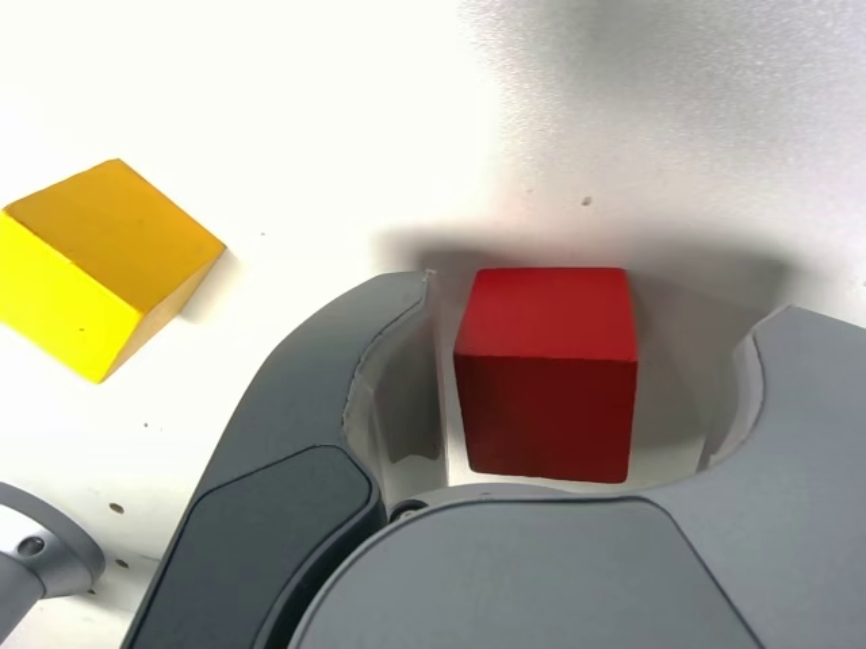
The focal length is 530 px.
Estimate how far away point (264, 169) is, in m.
0.147
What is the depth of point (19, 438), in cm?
26.5
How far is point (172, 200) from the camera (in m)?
0.160
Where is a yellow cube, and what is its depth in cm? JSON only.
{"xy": [102, 264], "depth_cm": 13.4}
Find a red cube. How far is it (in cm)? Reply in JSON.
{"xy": [548, 372], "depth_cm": 11.6}
